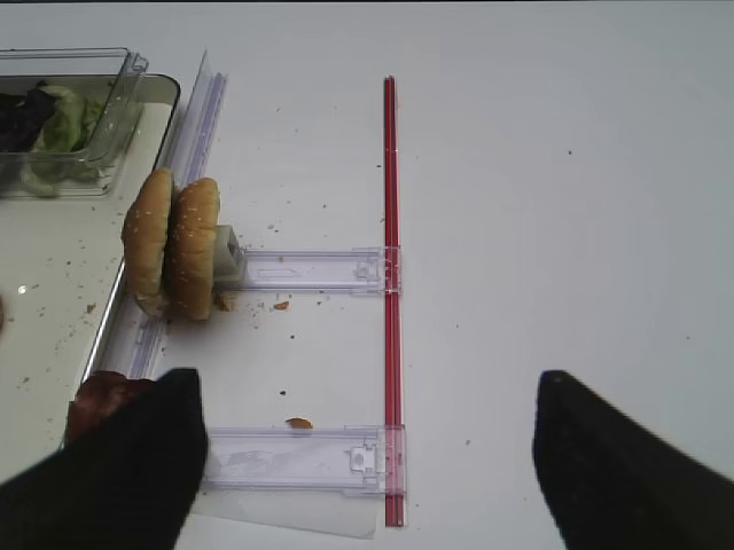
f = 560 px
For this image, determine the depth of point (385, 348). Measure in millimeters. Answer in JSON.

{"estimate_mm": 374}

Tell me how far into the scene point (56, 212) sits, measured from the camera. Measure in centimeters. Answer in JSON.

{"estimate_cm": 44.6}

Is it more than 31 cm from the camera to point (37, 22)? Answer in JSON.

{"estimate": true}

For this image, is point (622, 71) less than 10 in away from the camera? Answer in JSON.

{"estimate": false}

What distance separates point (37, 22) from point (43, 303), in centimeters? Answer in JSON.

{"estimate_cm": 38.0}

